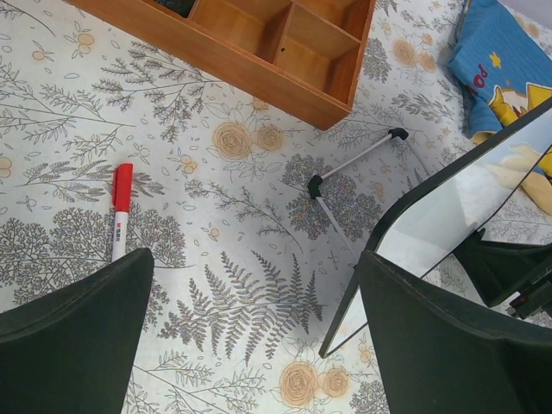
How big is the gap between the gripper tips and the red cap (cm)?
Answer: Approx. 19.8 cm
